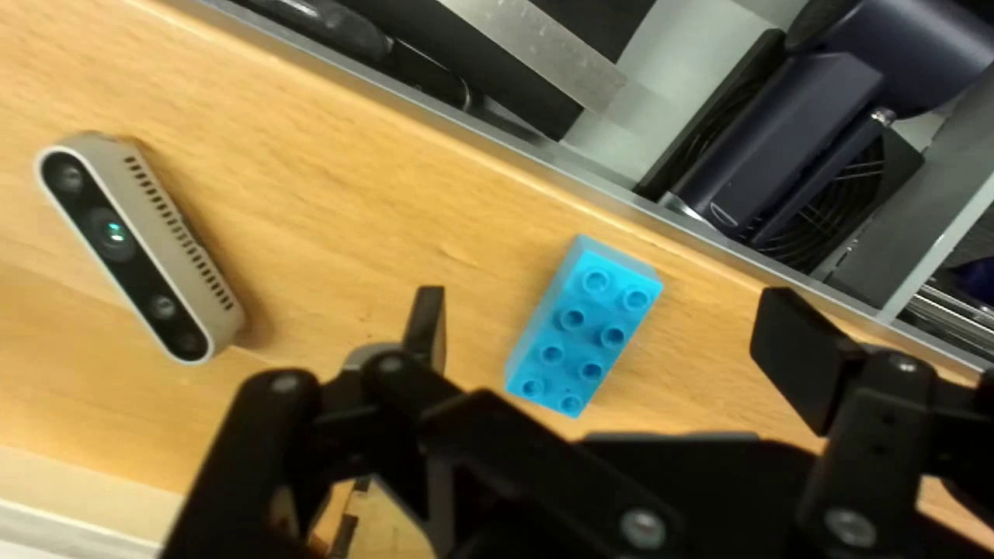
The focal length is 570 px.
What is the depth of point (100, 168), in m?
0.198
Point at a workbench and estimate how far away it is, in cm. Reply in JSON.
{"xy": [334, 210], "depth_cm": 22.7}
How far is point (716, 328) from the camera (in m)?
0.244
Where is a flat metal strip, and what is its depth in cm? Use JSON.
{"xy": [547, 48], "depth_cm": 31.0}
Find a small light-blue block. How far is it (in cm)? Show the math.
Location: (584, 330)
Edges: (540, 404), (624, 253)
Apparent span = √((624 - 540)² + (404 - 253)²) = 173 px
Actual span ≈ 7.3 cm
Depth = focal length × actual span / apparent span = 570 × 7.3 / 173 = 24.1 cm
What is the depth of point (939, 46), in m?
0.280
